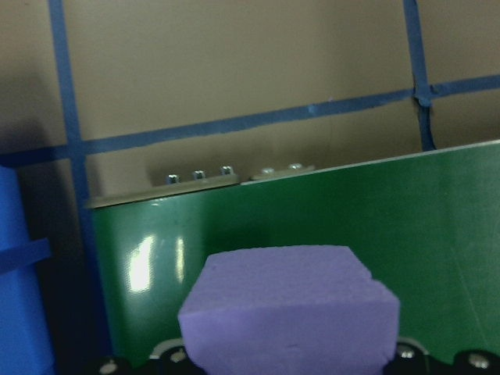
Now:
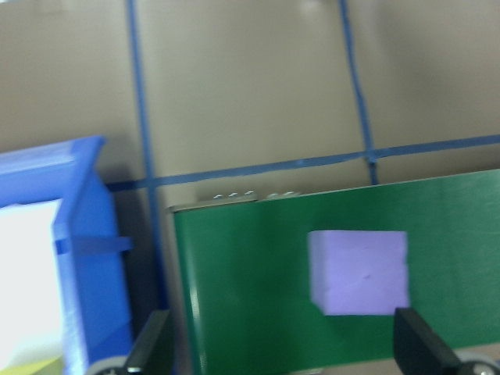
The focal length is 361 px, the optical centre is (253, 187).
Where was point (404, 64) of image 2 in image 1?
out of view
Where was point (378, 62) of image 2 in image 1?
out of view
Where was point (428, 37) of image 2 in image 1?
out of view
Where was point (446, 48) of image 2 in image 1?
out of view
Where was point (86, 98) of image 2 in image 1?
out of view
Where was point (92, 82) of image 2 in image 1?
out of view
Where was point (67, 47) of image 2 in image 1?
out of view
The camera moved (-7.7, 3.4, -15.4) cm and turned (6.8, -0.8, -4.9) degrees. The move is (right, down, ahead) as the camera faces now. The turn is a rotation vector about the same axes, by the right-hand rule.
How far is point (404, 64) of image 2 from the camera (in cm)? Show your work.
In image 1: out of view, so can't triangulate
Estimated depth ≈ 38.9 cm
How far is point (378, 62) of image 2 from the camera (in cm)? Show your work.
In image 1: out of view, so can't triangulate
Estimated depth ≈ 38.9 cm
